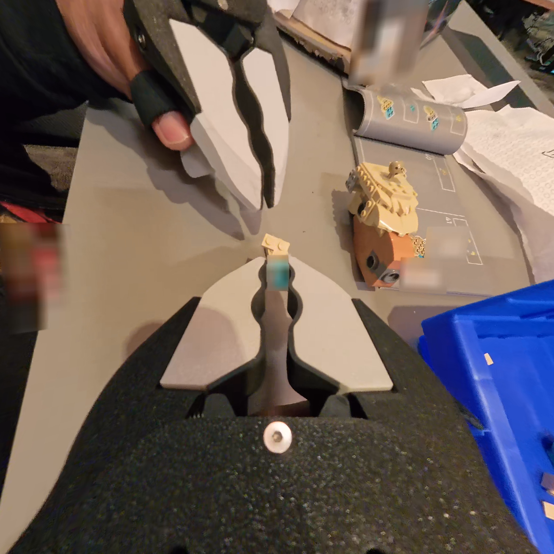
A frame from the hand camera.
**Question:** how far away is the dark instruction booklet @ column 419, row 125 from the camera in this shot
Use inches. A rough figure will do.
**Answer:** Estimated at 10 in.

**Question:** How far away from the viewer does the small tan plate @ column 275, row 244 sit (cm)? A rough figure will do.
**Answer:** 14 cm, roughly.

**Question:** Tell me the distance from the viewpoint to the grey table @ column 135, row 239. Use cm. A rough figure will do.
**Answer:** Estimated at 17 cm.

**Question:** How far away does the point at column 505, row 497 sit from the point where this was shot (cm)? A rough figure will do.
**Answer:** About 11 cm.

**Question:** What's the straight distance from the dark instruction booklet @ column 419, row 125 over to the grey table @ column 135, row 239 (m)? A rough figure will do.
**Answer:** ~0.31 m

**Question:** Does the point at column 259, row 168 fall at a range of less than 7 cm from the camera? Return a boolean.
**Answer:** false

